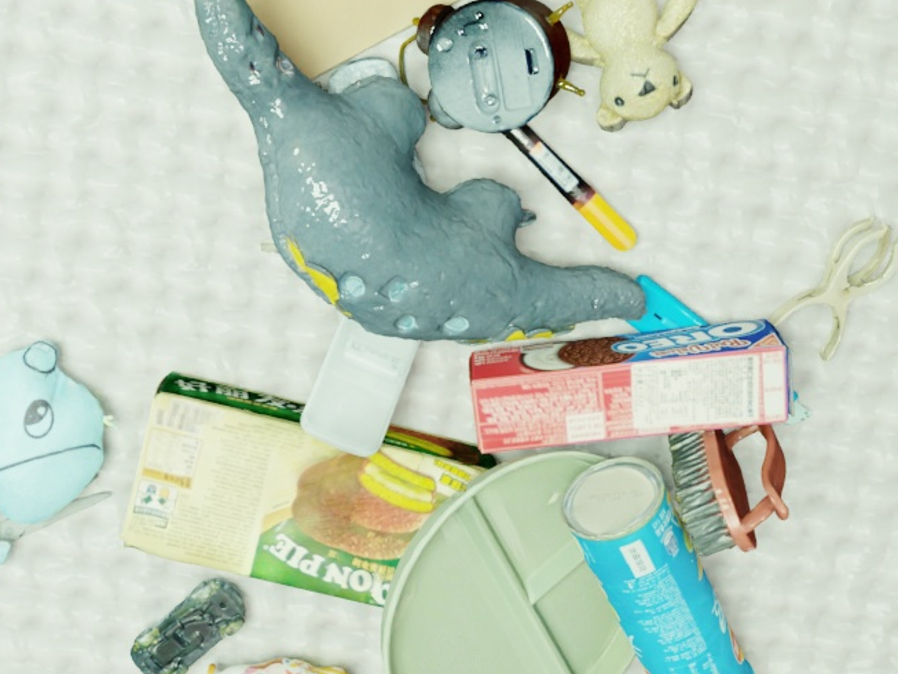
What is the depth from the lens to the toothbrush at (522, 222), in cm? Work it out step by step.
Edges: (259, 249), (537, 216)
True size across the line of sight ≈ 18.8 cm
Size in pixels = √((537 − 259)² + (249 − 216)²) = 280 px
Focal length ≈ 1260 px
Depth = focal length × true size / size in pixels = 1260 × 18.8 / 280 = 84.6 cm
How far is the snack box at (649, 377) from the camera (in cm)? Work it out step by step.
Edges: (471, 399), (788, 367)
True size across the line of sight ≈ 21.4 cm
Size in pixels = √((788 − 471)² + (399 − 367)²) = 319 px
Depth = focal length × true size / size in pixels = 1260 × 21.4 / 319 = 84.5 cm
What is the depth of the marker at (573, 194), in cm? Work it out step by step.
Edges: (514, 128), (633, 247)
True size across the line of sight ≈ 11.2 cm
Size in pixels = √((633 − 514)² + (247 − 128)²) = 168 px
Depth = focal length × true size / size in pixels = 1260 × 11.2 / 168 = 84.0 cm
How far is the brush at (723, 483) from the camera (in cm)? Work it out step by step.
Edges: (734, 429), (748, 551)
True size across the line of sight ≈ 8.0 cm
Size in pixels = √((748 − 734)² + (551 − 429)²) = 123 px
Depth = focal length × true size / size in pixels = 1260 × 8.0 / 123 = 82.0 cm
